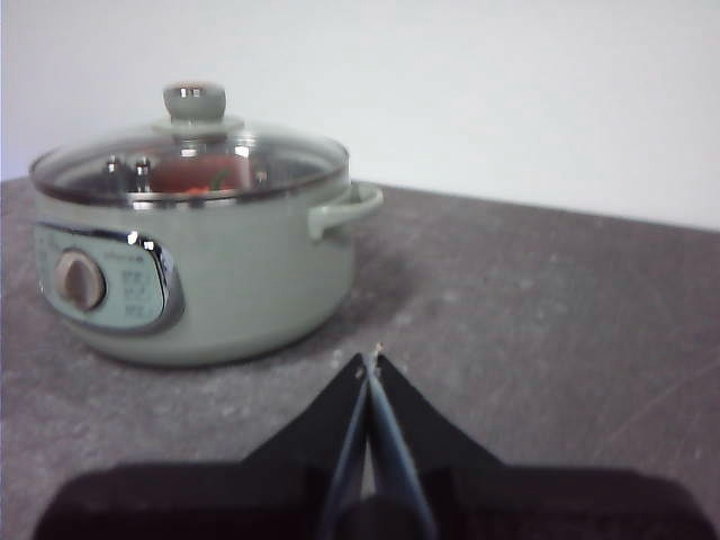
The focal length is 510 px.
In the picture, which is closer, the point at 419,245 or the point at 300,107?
the point at 419,245

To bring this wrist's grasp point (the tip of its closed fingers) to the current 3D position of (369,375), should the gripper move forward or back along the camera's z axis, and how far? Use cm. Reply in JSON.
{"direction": "back", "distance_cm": 1.8}

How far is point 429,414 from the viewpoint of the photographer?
97mm

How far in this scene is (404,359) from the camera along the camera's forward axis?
40.0 cm

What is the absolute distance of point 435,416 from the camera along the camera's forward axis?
0.094m

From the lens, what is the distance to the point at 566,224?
0.685 metres

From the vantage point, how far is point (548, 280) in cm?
53.0

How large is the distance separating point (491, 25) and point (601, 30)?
5.47 inches

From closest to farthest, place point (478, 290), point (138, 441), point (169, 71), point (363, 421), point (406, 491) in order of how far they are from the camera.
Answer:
point (406, 491)
point (363, 421)
point (138, 441)
point (478, 290)
point (169, 71)

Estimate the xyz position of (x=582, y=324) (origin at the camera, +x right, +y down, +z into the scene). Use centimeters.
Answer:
(18.9, 5.0, 45.1)

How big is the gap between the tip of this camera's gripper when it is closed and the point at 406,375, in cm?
25.5

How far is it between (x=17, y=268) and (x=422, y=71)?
1.904ft

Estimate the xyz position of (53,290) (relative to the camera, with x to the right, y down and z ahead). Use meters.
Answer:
(-0.220, 0.016, 0.356)

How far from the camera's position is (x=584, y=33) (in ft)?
2.125

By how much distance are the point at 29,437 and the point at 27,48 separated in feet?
3.307

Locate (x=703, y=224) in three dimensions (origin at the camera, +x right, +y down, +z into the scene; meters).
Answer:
(0.446, -0.059, 0.679)

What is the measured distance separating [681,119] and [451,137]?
0.990ft

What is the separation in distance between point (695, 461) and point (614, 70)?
0.519m

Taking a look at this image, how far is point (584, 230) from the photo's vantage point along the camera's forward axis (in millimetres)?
666

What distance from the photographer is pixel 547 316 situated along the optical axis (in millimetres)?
463

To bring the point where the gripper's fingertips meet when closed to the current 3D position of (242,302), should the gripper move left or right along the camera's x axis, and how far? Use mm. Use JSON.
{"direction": "left", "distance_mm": 89}

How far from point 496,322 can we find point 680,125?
41.1 cm

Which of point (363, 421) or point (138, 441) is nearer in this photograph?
point (363, 421)

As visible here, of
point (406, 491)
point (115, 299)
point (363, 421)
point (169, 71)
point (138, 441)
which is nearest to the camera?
point (406, 491)

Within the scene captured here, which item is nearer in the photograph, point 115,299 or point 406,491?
point 406,491

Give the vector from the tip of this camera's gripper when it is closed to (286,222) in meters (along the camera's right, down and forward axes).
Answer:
(-0.058, -0.058, 0.221)

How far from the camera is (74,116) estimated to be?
1040mm
